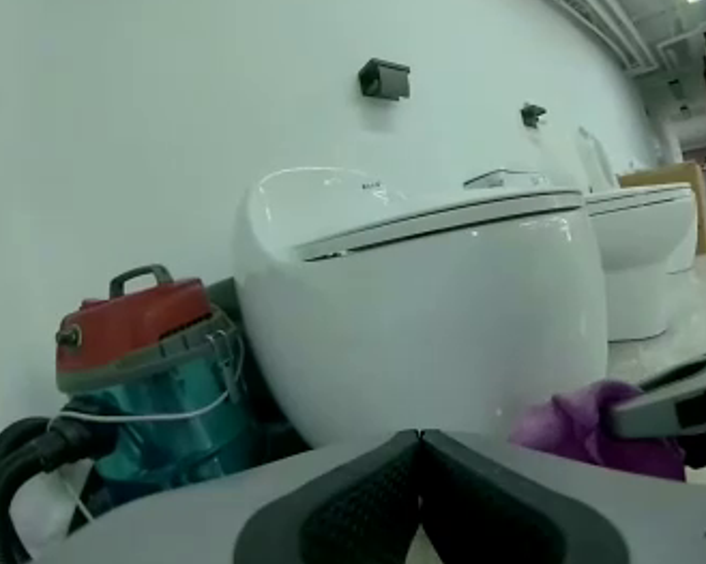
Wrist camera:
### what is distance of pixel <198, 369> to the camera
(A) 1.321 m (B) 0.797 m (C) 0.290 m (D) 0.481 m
D

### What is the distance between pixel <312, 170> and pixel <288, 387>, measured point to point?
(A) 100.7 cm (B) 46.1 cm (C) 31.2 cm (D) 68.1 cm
B

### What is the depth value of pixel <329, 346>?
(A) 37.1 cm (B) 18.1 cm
A

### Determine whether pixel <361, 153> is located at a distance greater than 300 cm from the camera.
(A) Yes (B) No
B

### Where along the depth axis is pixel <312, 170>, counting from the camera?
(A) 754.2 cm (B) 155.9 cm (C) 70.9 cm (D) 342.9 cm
C

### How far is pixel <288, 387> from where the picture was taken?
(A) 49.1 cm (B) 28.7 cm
A

